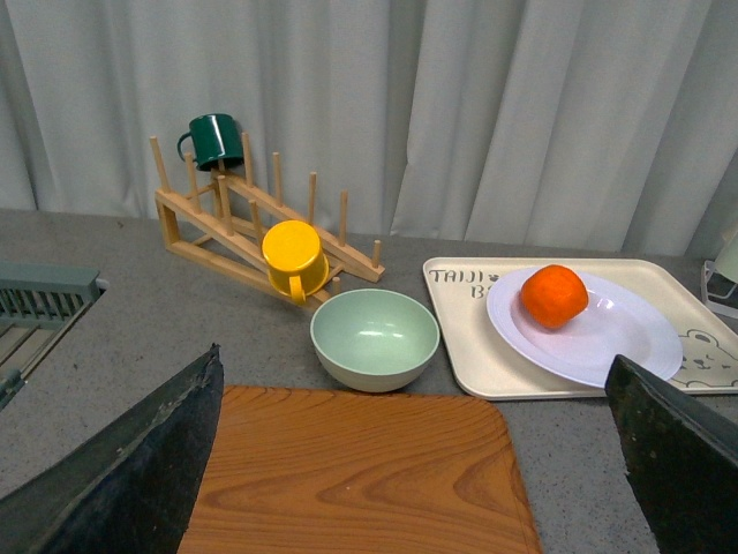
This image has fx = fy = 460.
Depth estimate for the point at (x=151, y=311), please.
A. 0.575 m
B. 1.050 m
A. 0.575 m

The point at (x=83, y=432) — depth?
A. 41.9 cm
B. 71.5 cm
A. 41.9 cm

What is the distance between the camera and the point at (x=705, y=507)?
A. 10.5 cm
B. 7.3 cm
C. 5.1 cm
B. 7.3 cm

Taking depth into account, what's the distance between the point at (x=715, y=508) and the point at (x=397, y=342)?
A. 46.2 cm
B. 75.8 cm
A. 46.2 cm

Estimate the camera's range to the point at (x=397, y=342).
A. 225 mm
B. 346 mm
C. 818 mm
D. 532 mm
D. 532 mm

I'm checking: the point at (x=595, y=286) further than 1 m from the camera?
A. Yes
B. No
B. No

